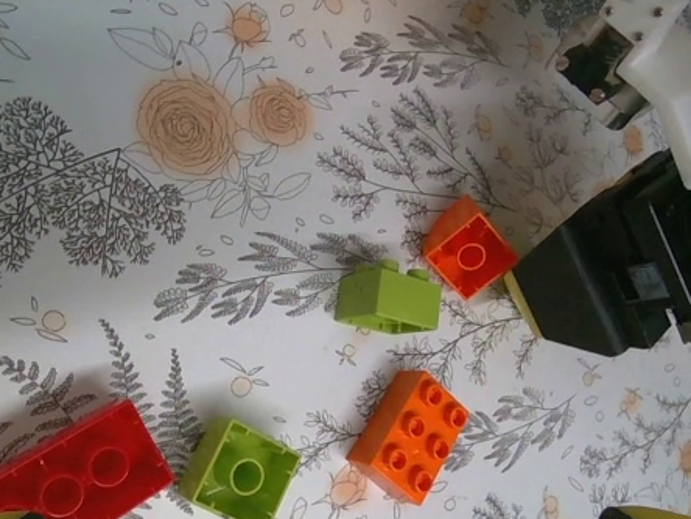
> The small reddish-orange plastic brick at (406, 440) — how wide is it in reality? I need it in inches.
I'd estimate 1.4 inches.
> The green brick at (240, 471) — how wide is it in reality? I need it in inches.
I'd estimate 1.4 inches.
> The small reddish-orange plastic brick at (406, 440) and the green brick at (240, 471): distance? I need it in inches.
~2.9 inches
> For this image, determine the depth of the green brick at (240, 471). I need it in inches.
Depth: 8.6 inches.
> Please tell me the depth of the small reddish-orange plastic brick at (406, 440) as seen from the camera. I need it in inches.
I'd say 9.9 inches.
